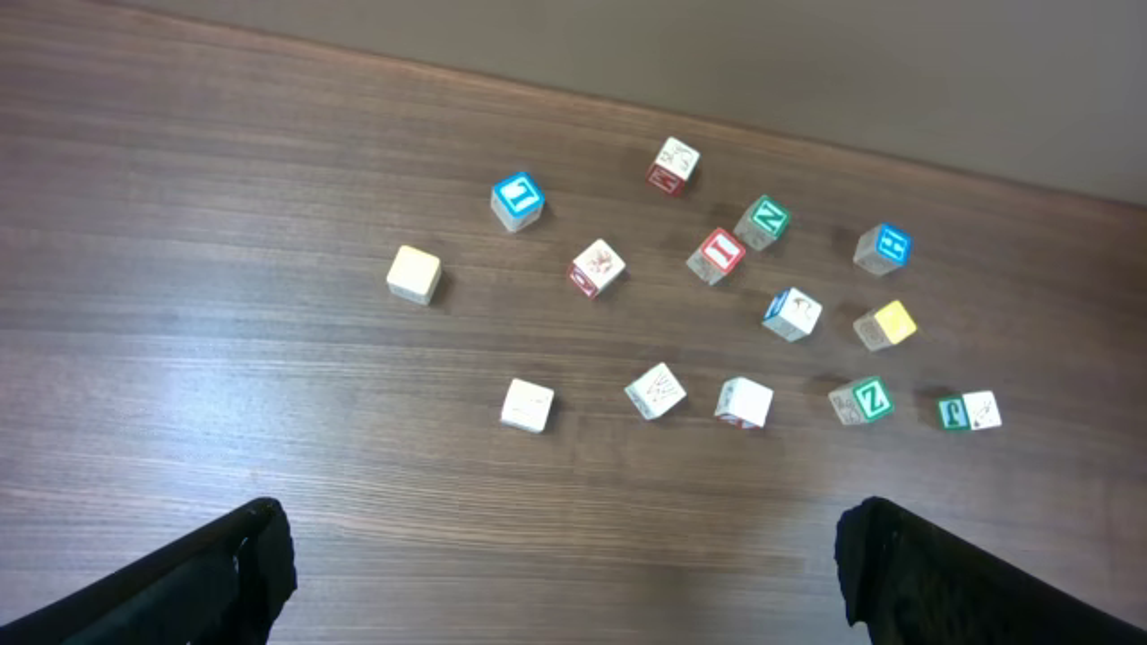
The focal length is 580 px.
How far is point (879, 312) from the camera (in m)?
0.48
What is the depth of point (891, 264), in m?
0.50
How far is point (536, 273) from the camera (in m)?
0.47
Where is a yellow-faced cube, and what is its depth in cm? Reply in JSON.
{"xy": [416, 269], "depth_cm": 41.8}
